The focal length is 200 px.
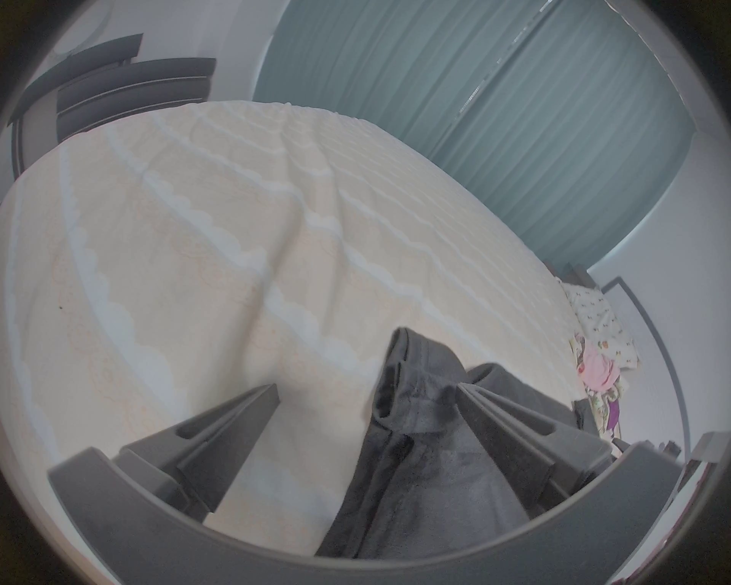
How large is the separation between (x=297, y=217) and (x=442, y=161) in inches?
58.88

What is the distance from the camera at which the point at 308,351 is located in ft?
0.335

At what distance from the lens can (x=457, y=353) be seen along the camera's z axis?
15.9cm

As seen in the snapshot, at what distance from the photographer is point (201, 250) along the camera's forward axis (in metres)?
0.099

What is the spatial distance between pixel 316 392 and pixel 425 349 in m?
0.071

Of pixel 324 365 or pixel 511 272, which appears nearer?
pixel 324 365

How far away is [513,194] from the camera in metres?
1.126

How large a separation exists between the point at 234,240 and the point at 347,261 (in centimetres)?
8.4

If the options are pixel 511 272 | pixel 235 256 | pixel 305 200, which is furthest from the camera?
pixel 511 272

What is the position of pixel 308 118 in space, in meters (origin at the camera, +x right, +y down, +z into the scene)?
(-0.144, -0.451, 0.398)

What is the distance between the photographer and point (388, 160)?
454 mm

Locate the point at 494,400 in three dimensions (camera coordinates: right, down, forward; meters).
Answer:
(0.057, 0.047, 0.071)

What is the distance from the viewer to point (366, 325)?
130 mm

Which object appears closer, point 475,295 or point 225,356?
point 225,356

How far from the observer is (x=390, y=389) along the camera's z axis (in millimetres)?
106

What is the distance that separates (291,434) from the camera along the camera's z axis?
76mm

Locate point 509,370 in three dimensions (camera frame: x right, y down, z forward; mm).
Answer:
(167, 89, 186)

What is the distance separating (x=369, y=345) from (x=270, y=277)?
7.4cm

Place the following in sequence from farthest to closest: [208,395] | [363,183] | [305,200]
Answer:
[363,183]
[305,200]
[208,395]

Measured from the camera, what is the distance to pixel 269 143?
0.225 m

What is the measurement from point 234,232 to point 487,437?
0.593 ft

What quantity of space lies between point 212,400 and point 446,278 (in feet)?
0.761
